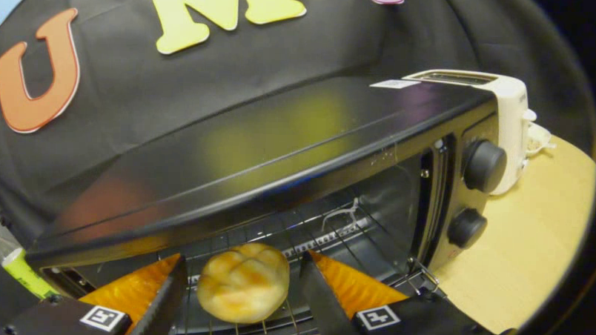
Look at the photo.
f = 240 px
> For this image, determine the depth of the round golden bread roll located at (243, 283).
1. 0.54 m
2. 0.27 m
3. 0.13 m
3
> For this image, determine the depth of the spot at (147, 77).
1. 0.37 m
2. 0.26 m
1
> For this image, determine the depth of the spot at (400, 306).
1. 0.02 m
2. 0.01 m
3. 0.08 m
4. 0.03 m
3
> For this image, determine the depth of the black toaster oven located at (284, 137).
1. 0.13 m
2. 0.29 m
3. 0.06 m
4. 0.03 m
1
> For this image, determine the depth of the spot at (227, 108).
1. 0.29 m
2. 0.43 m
2
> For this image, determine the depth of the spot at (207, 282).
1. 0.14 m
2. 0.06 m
1
